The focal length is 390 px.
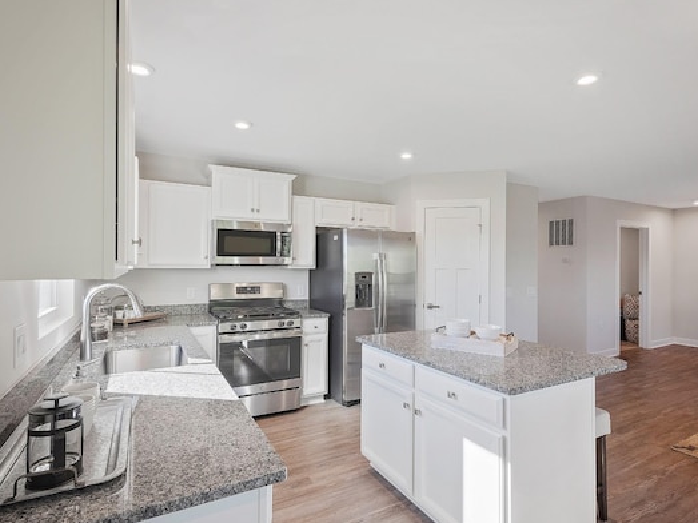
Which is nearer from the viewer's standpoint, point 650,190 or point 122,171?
point 122,171

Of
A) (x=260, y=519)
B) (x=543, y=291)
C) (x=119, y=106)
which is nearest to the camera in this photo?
(x=119, y=106)

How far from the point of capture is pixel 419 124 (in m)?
2.91

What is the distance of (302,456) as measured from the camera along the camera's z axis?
284cm

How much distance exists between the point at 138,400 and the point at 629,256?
8.87 m

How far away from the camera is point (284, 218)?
3.95 metres

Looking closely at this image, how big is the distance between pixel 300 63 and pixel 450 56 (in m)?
0.77

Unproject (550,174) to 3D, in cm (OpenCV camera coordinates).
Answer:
(225, -97, 433)

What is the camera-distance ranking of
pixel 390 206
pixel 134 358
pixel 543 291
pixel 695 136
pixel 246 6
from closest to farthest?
pixel 246 6 < pixel 134 358 < pixel 695 136 < pixel 390 206 < pixel 543 291

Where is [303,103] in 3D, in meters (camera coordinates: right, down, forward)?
(-0.29, -1.02, 2.56)

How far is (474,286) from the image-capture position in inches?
165

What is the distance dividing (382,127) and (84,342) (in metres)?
2.32

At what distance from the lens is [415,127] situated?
2.97 meters

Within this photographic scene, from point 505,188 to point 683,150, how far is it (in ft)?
4.97

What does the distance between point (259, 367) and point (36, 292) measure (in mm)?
2149

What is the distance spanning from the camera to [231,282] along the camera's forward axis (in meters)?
4.07

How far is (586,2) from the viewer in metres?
1.55

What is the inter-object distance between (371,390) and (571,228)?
4.71m

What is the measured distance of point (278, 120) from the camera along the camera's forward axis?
2.86m

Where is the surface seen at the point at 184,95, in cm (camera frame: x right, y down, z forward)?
(-102, -103, 249)

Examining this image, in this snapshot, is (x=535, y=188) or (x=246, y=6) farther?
(x=535, y=188)

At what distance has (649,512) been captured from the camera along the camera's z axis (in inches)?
85.3

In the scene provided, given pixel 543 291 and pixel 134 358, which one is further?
pixel 543 291
